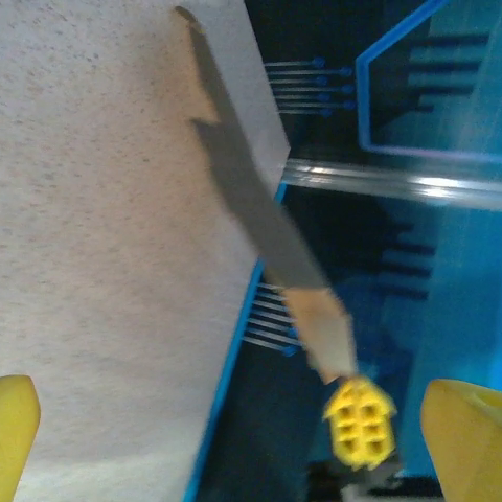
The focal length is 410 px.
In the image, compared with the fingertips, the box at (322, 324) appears higher.
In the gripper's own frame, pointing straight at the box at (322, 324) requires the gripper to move down.
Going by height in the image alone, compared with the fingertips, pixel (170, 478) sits lower.
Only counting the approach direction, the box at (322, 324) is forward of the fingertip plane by 0.14 m.
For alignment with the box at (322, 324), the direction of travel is right.
